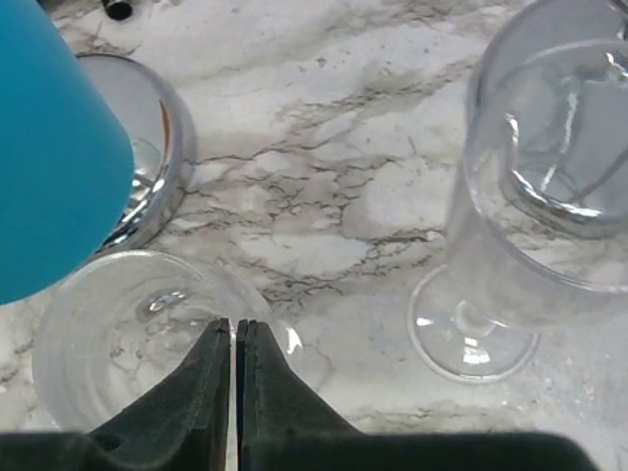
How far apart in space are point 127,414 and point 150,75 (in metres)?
0.334

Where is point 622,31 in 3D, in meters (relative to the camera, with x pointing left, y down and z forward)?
(-0.166, -0.110, 0.326)

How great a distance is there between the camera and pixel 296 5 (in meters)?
0.388

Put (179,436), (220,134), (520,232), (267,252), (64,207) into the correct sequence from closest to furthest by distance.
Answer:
(179,436) → (64,207) → (520,232) → (267,252) → (220,134)

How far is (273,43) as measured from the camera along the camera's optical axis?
1.255ft

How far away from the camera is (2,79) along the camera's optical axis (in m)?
0.131

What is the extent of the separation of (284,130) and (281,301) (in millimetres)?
109

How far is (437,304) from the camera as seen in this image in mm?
319

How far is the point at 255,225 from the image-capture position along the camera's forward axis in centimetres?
34.7

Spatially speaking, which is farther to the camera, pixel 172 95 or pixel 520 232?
pixel 172 95

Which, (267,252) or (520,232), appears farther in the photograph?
(267,252)

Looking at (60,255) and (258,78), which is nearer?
(60,255)

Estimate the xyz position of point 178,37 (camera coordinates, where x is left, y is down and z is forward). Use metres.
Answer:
(0.094, -0.137, 0.395)

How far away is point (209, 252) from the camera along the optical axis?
0.346 m

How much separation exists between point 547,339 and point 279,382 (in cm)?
24.5

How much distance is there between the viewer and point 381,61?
0.367 meters

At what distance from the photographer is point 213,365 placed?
0.110 meters

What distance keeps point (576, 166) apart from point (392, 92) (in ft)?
0.372

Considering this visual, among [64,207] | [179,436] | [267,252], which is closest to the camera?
[179,436]

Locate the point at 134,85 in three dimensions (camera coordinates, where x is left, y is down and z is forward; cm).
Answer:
(12.0, -10.0, 37.6)

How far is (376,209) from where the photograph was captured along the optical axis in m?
0.340

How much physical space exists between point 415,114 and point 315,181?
0.239 ft

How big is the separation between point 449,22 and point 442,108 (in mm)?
59
